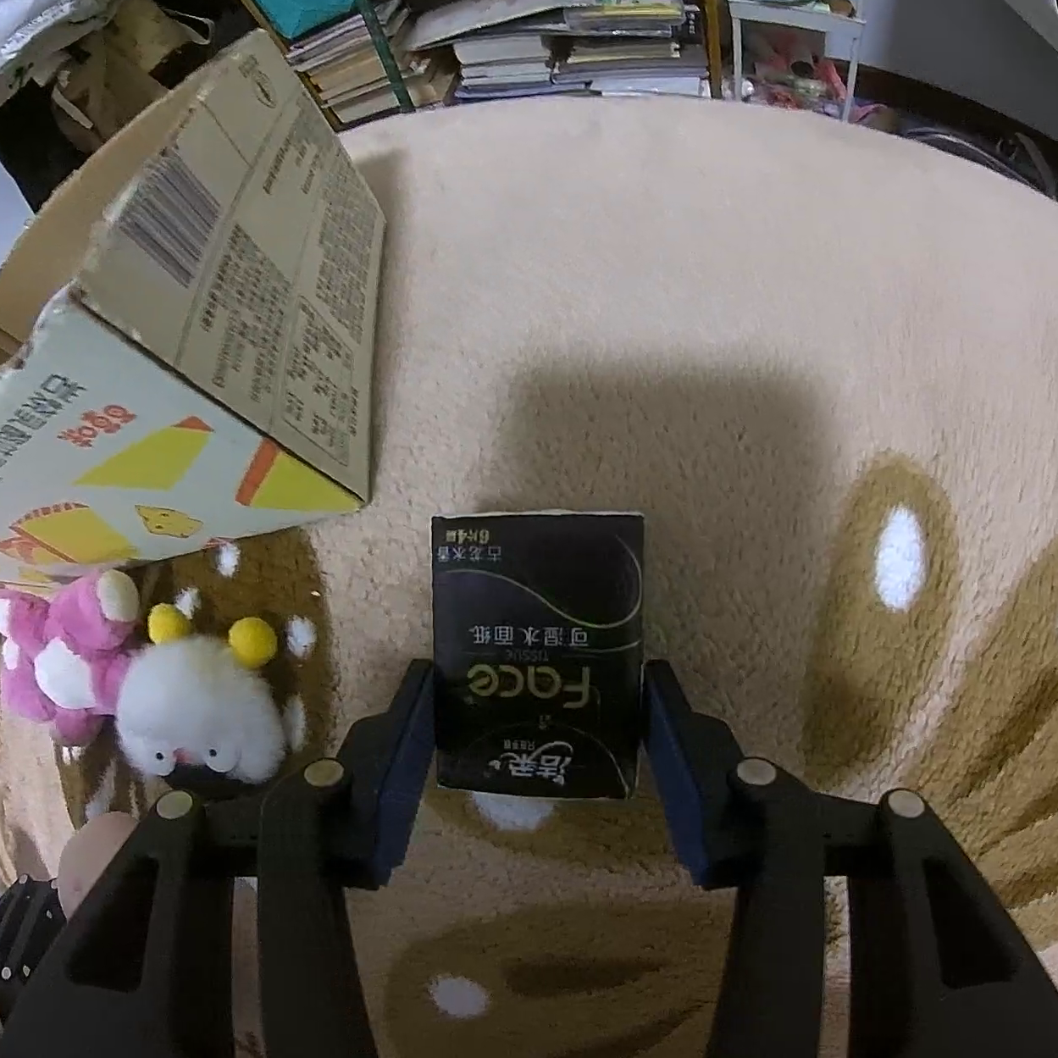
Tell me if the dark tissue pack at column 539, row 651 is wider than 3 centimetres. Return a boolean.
True
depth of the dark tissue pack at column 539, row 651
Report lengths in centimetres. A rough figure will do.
11 centimetres
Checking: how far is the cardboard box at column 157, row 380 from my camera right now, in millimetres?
77 millimetres
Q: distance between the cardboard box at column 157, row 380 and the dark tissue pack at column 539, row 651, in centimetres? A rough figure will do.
9 centimetres
